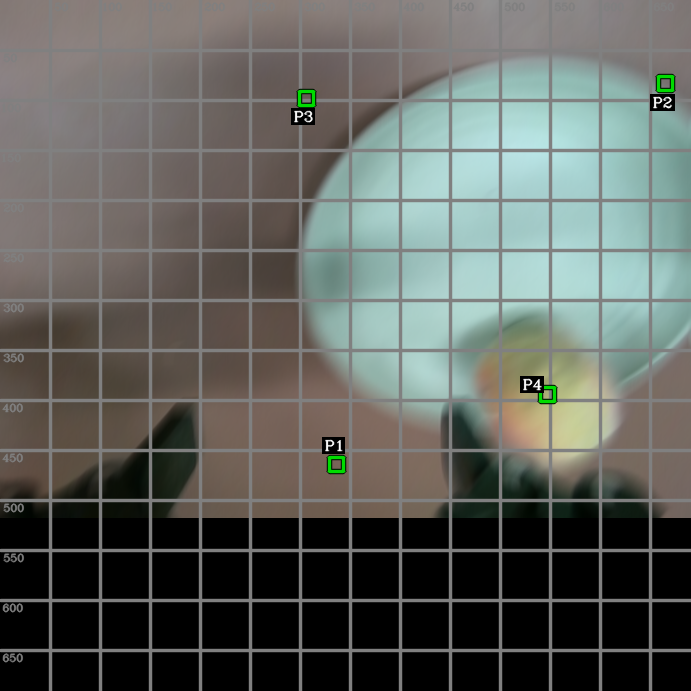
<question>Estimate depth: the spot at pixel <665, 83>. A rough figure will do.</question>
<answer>about 20 cm</answer>
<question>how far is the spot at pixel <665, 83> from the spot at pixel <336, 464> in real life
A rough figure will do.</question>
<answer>about 35 cm</answer>
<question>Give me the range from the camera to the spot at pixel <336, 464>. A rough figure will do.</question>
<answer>about 36 cm</answer>
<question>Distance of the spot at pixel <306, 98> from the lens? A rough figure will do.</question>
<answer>about 22 cm</answer>
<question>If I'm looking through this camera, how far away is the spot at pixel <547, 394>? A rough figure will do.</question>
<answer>about 23 cm</answer>
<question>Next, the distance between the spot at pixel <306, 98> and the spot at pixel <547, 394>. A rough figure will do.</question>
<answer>about 21 cm</answer>
